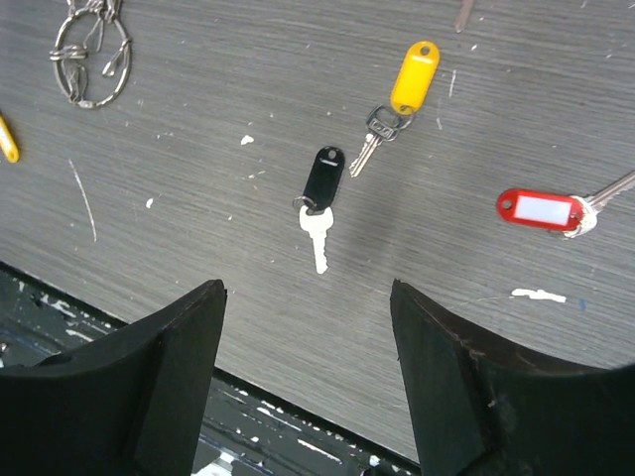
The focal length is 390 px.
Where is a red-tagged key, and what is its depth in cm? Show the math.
Pixel: (554, 212)
Opposite edges: (537, 227), (543, 193)
Apparent span = √((543 − 537)² + (227 − 193)²) = 35 px
Real span ≈ 2.2 cm
Depth = focal length × real span / apparent span = 390 × 2.2 / 35 = 24.5 cm
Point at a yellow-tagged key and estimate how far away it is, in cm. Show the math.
Pixel: (422, 59)
Opposite edges: (400, 113), (429, 42)
Apparent span = √((429 − 400)² + (113 − 42)²) = 77 px
Real span ≈ 4.8 cm
Depth = focal length × real span / apparent span = 390 × 4.8 / 77 = 24.3 cm
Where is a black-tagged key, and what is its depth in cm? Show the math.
Pixel: (320, 188)
Opposite edges: (309, 209), (339, 149)
Apparent span = √((339 − 309)² + (209 − 149)²) = 67 px
Real span ≈ 4.9 cm
Depth = focal length × real span / apparent span = 390 × 4.9 / 67 = 28.5 cm
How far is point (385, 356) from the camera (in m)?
0.29
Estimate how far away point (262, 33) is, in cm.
29.0
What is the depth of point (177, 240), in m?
0.33
